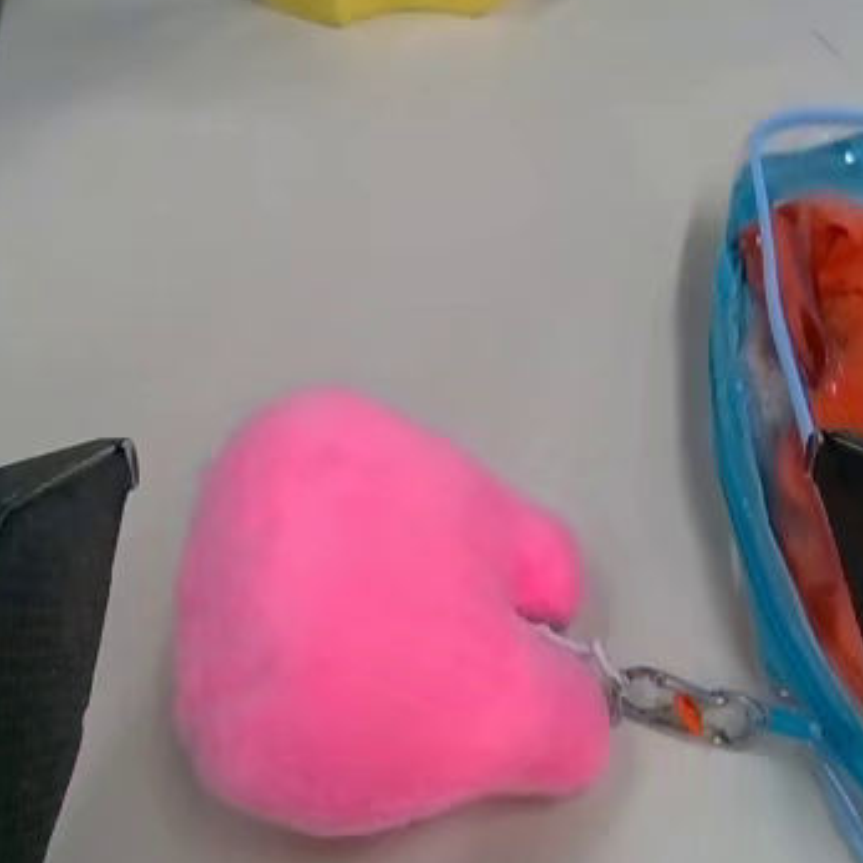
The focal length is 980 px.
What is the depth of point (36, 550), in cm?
7.7
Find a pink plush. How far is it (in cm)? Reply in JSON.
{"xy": [369, 677], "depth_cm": 16.7}
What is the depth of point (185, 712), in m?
0.171
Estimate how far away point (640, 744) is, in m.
0.208
